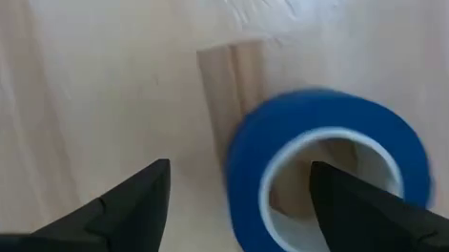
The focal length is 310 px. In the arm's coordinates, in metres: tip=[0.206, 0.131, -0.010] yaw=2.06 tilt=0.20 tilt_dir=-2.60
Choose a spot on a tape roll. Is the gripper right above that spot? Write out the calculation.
Tape roll: at (305, 116)
Spot straight below the gripper: (241, 172)
Gap right in the image ≈ 0.016 m
Gap up in the image ≈ 0.023 m
Image right, in the arm's axes = (cos(yaw), sin(yaw)) = (cos(2.06), sin(2.06)) = (-0.470, 0.883)
Image up, in the arm's axes = (-sin(yaw), cos(yaw)) = (-0.883, -0.470)
Move = gap right · image right + gap up · image up = 0.016 · (-0.470, 0.883) + 0.023 · (-0.883, -0.470) = (-0.028, 0.003) m
New position = tip + move = (0.206, 0.131) + (-0.028, 0.003) = (0.178, 0.134) m
Distance to move = √((-0.028)² + 0.003²) = 0.028 m
Lined up (within 0.02 m)? 0.028 ≥ 0.02, so no
